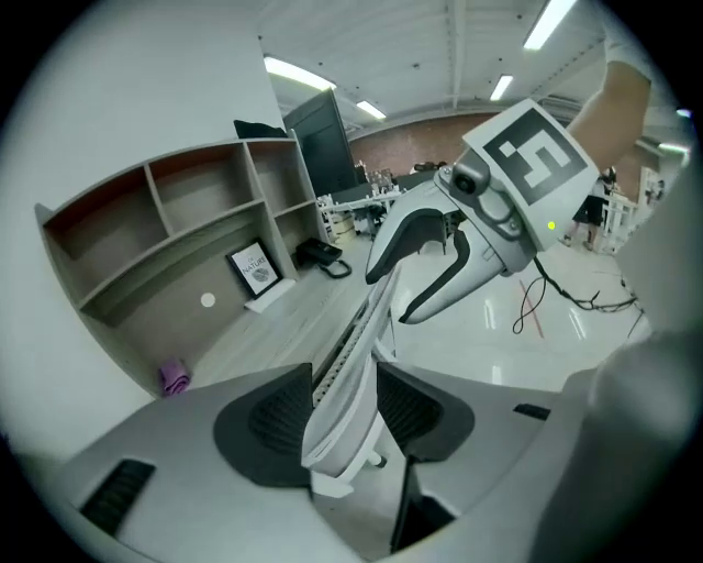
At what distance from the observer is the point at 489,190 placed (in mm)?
90

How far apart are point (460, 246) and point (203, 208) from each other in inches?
26.87

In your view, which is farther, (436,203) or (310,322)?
(310,322)

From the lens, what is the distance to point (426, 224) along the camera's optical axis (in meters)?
0.139

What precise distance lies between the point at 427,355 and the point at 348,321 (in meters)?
0.836

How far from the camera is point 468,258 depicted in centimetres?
10.8

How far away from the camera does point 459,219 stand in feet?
0.391

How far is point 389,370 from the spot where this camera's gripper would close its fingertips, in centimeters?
2.3

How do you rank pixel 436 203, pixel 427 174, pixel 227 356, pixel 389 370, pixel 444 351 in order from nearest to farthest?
pixel 389 370 → pixel 436 203 → pixel 227 356 → pixel 444 351 → pixel 427 174

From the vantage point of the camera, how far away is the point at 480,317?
1.062 meters

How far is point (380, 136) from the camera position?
4.064 meters

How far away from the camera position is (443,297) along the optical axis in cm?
12.1

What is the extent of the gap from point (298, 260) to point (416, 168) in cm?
287.2

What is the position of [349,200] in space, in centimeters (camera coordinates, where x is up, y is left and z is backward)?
(140.1, 0.1, -271.4)

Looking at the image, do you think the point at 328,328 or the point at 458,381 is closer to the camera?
the point at 458,381

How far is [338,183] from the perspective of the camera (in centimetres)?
107.0

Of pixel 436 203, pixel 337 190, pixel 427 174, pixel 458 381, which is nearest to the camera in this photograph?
pixel 458 381

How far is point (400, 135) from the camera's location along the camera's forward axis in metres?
3.853

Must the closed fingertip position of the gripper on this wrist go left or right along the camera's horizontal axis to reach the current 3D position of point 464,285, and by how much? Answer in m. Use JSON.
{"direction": "right", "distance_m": 0.079}

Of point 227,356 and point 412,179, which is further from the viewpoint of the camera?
point 412,179

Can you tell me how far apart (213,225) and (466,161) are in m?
0.662

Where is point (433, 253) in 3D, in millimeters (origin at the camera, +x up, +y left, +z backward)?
(372, -1118, -2071)

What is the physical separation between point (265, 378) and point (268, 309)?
53.3 centimetres

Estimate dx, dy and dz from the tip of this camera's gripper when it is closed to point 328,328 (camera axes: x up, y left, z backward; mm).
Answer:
(-67, 61, -301)

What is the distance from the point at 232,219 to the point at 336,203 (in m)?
2.669

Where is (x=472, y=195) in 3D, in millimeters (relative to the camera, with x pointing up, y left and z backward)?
(63, -90, -97)

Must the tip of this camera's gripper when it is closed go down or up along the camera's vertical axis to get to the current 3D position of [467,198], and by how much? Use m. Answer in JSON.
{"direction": "up", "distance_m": 0.116}
